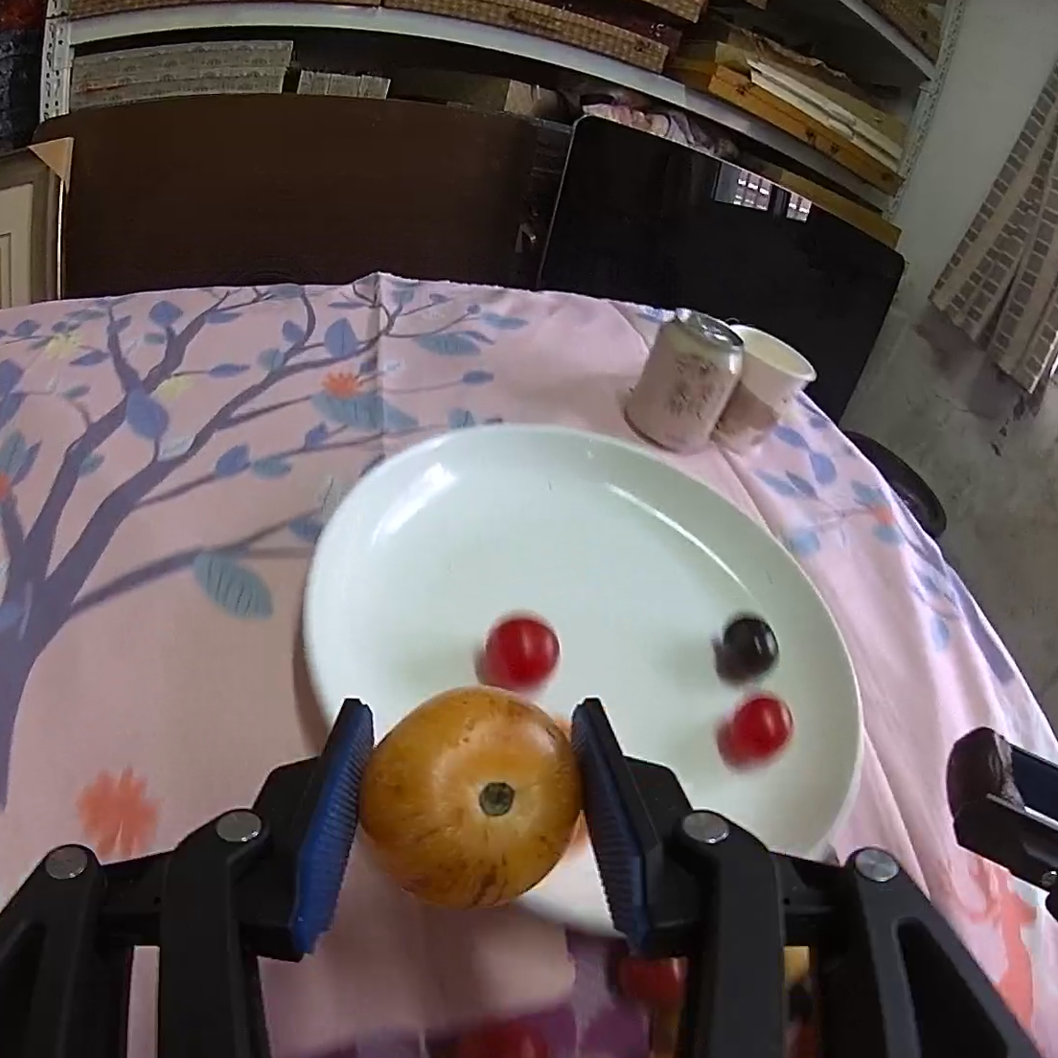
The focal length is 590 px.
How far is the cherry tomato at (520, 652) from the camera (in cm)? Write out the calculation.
True size ≈ 2.9 cm
Endpoints: (485, 643), (557, 663)
Size in the image = √((557 − 485)² + (663 − 643)²) = 75 px
Depth = focal length × true size ÷ size in the image = 590 × 2.9 ÷ 75 = 22.8 cm
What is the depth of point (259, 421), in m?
0.326
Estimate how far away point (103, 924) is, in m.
0.060
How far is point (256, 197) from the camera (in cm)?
80.6
